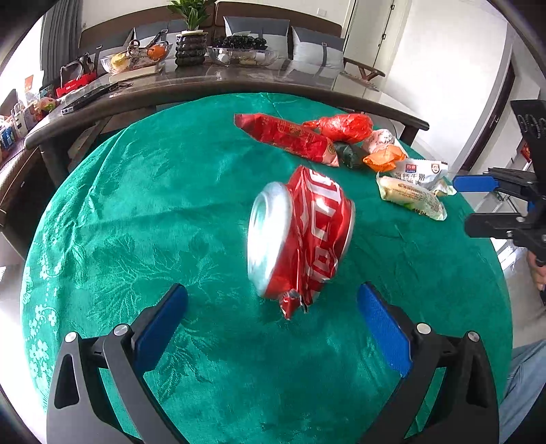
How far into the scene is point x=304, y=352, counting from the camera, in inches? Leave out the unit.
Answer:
4.1
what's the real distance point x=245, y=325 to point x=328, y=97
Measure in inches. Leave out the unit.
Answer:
19.9
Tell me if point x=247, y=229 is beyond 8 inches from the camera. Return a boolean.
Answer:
False
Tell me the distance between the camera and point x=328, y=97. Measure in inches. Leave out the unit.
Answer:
16.5
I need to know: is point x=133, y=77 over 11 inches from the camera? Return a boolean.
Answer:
True
